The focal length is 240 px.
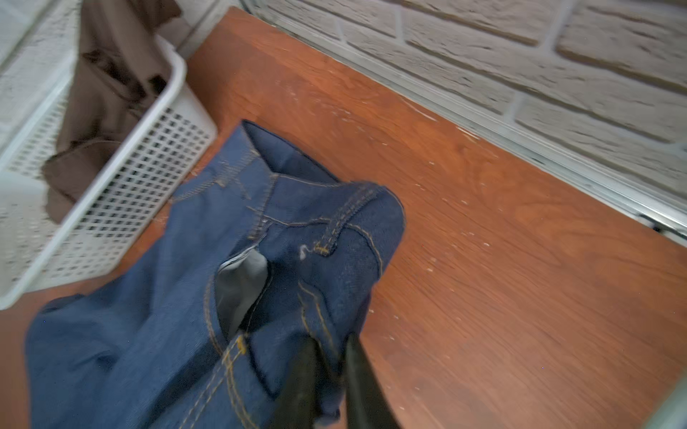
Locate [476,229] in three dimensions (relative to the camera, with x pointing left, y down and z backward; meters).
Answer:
(-0.137, 0.018, -0.227)

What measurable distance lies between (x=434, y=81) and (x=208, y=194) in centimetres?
33.1

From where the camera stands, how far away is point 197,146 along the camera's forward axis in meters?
0.352

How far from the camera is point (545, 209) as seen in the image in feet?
0.701

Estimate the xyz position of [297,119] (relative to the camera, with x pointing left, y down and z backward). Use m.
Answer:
(0.046, -0.117, -0.335)

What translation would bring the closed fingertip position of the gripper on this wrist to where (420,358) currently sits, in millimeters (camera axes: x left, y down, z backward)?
(-81, 73, -118)

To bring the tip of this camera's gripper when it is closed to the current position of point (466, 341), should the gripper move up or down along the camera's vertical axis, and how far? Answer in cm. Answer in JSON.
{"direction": "down", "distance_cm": 5.6}

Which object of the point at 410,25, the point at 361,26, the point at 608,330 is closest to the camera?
the point at 608,330

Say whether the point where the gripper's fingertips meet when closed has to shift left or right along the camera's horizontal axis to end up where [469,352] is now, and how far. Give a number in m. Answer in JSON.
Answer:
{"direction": "right", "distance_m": 0.119}

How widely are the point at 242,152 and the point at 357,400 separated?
0.309 metres

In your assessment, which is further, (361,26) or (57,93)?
(57,93)

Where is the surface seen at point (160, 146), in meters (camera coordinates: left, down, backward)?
(0.214, -0.074, -0.303)

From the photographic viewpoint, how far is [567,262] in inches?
7.83

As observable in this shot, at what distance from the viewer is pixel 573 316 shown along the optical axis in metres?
0.189

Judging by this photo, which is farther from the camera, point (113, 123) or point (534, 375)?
point (113, 123)

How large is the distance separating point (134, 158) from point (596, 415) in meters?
0.476

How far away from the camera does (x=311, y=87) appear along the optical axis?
34.3 centimetres

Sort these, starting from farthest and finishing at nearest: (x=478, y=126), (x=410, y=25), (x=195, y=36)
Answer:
(x=195, y=36), (x=478, y=126), (x=410, y=25)

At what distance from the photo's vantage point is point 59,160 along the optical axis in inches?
10.01

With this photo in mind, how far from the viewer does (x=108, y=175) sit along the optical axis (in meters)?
0.266

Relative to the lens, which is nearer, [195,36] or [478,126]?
[478,126]

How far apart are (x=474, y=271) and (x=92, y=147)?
1.395 feet

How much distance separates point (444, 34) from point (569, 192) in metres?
0.186

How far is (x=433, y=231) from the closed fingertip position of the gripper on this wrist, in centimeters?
17.9

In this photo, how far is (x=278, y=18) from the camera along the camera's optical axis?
47.3 cm

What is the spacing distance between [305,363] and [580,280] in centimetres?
23.9

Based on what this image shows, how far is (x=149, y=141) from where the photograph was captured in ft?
0.943
